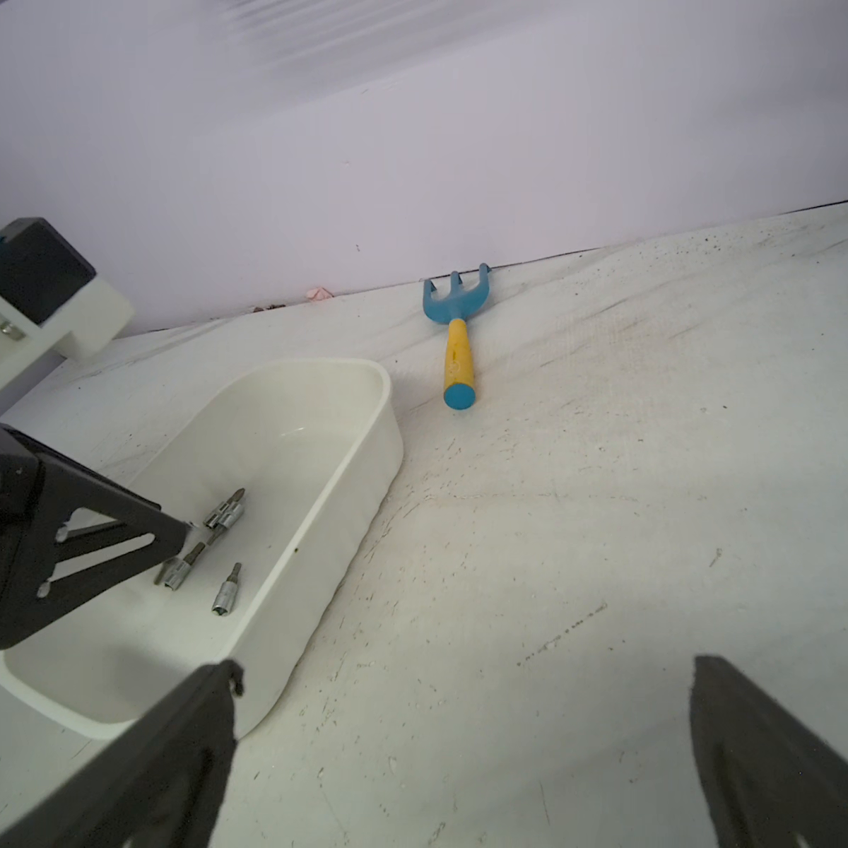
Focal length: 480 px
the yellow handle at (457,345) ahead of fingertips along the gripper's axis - 0.333 m
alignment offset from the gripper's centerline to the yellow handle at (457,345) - left: 0.002 m, down: 0.047 m
